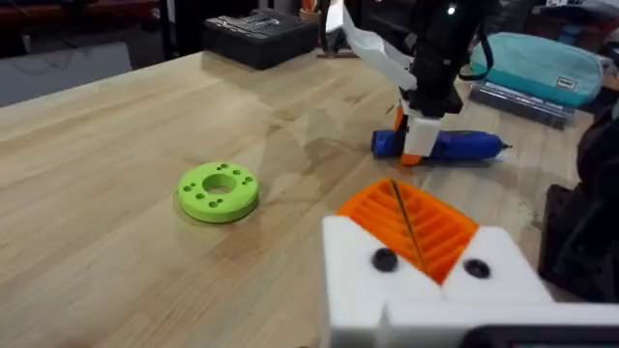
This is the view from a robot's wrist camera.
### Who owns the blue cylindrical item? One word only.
Unknown

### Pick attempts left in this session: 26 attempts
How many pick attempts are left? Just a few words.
26 attempts left

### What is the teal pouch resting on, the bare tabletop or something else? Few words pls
On a flat, clear-looking case

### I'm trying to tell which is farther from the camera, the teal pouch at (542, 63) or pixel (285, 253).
the teal pouch at (542, 63)

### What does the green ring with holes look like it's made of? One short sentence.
It seems to be made of plastic.

